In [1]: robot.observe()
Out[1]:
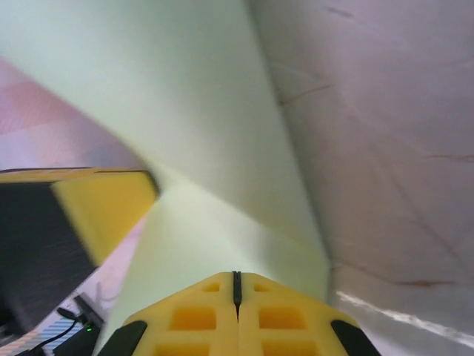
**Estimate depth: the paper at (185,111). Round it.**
10 centimeters

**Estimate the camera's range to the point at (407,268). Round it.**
7 centimeters

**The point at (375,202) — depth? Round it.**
7 centimeters

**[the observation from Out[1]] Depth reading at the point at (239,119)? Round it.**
8 centimeters

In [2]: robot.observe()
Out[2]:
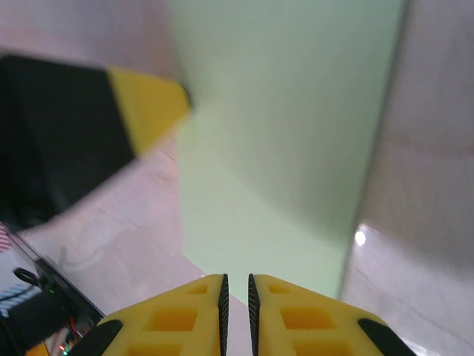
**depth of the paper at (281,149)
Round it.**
12 centimeters

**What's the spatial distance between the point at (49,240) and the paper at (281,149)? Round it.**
40 centimeters

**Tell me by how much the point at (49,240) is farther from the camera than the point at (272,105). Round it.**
28 centimeters

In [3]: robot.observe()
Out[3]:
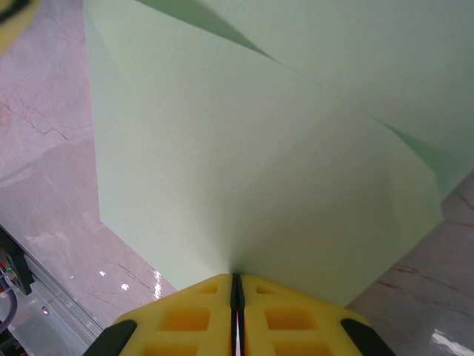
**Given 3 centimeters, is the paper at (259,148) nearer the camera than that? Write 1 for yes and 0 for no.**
0

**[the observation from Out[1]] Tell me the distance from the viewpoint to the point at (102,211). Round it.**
11 centimeters

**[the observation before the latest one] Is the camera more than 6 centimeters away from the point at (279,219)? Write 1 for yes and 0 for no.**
1

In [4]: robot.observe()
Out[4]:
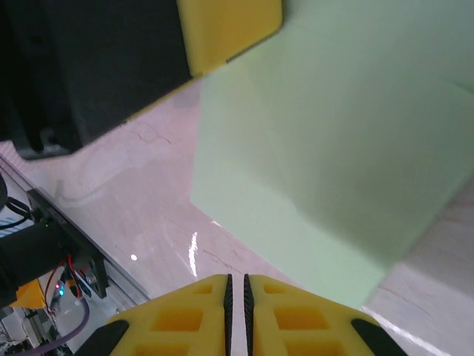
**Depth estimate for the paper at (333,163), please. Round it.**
10 centimeters

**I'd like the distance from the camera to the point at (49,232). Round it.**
35 centimeters

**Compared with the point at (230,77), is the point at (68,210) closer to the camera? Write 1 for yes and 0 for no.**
0

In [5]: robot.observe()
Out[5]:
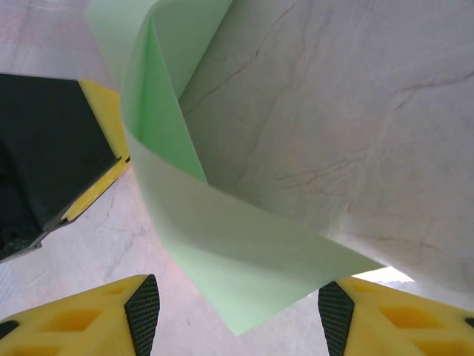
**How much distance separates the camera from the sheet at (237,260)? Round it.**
9 centimeters

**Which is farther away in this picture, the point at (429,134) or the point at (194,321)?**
The point at (194,321)

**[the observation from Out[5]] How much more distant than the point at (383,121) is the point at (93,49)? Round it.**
8 centimeters

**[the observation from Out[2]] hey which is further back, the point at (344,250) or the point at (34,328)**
The point at (34,328)

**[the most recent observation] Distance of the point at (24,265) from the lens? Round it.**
32 centimeters

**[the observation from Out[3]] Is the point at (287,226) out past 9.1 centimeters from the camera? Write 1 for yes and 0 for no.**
0

